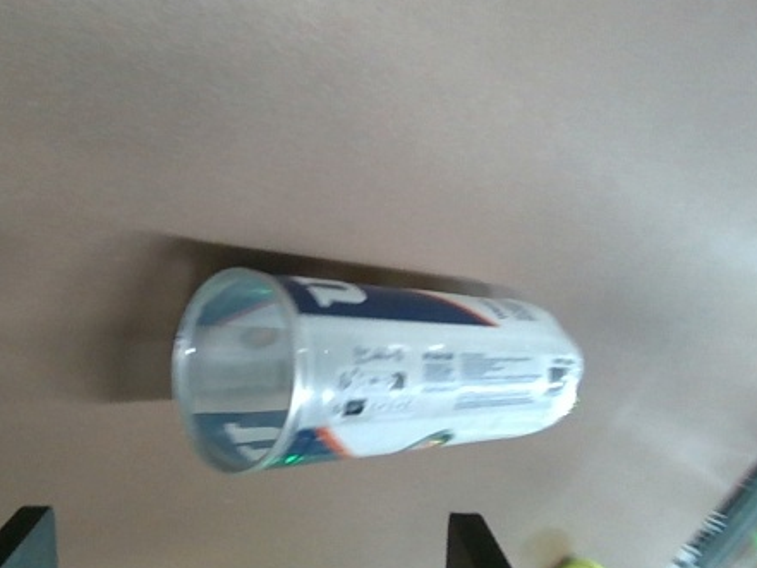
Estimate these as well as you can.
1. Is the can at <297, 371> more than 100 mm in width?
No
2. What depth would a depth sensor at the camera report for the can at <297, 371>, in millimeters? Leave out the unit.
225
